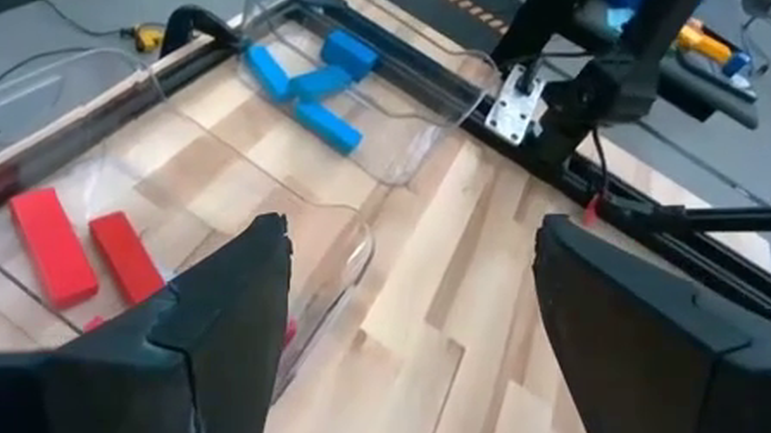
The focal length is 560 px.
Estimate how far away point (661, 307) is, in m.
0.069
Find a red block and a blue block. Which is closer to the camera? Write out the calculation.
Red block: at (138, 276), depth ~ 39.3 cm
Blue block: at (321, 121), depth ~ 58.2 cm
Compare the depths: 39.3 < 58.2
Answer: red block
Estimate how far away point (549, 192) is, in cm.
67.6
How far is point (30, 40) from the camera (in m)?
1.680
